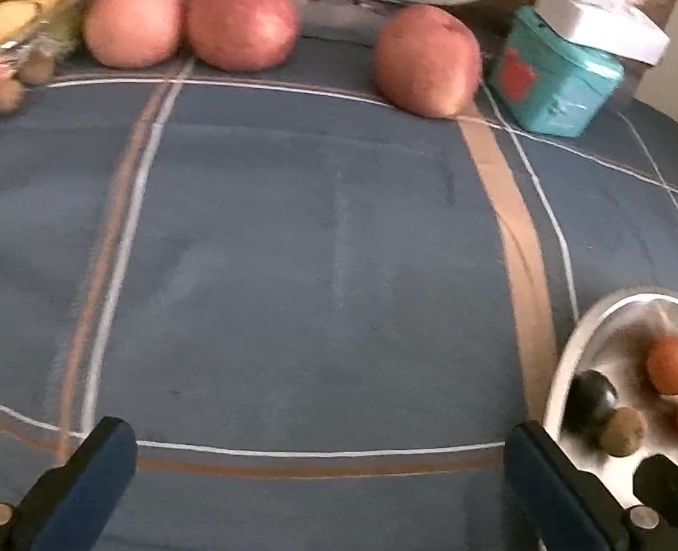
nearer the camera? the spot at pixel 104,217 or the spot at pixel 651,38 -> the spot at pixel 104,217
Give me the depth of the spot at pixel 257,370. Give it in millimeters. -> 170mm
I'd like to know how much farther the spot at pixel 230,198 is than the spot at pixel 189,452 from where the camera is. Give it in millimeters. -> 64mm
Depth of the spot at pixel 459,289 from the viewer in millimeters? -> 210mm
how far away is the spot at pixel 493,360 from the camera in this shot
Give it in millimeters. -> 195mm
How far apart, point to point, are the spot at pixel 651,38 and the spot at pixel 257,370 in millimeters? -> 363mm
